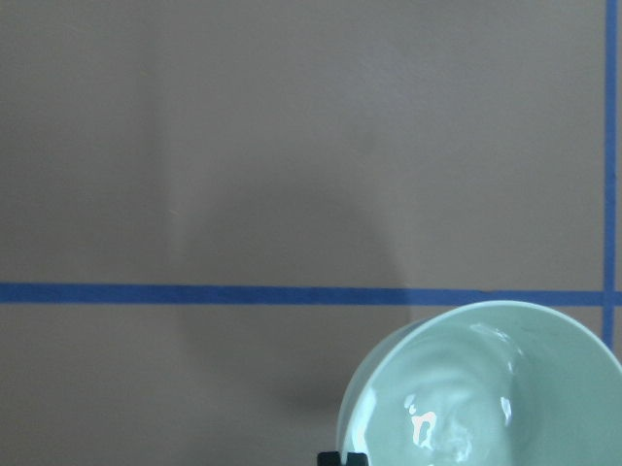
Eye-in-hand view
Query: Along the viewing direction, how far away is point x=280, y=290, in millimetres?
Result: 245 millimetres
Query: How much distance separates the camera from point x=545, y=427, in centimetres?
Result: 21.0 centimetres
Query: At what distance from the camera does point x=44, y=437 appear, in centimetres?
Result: 21.5 centimetres
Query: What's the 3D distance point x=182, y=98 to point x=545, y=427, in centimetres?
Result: 23.9 centimetres
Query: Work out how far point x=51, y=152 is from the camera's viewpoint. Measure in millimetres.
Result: 217 millimetres
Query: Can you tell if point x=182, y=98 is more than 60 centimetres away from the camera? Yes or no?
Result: No
